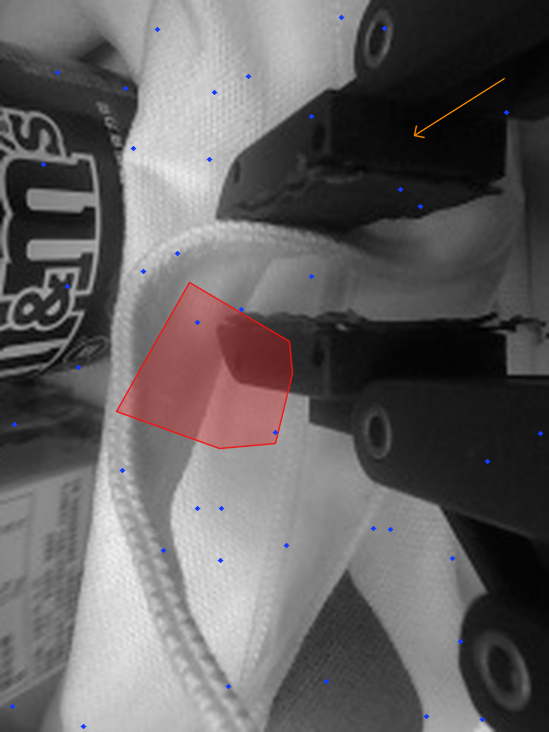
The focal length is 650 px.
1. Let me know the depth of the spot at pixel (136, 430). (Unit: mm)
76 millimetres
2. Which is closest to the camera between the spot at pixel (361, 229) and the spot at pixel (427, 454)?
the spot at pixel (427, 454)
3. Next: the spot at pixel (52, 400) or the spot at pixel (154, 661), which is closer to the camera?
the spot at pixel (154, 661)
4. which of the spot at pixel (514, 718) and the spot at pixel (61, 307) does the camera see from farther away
the spot at pixel (61, 307)
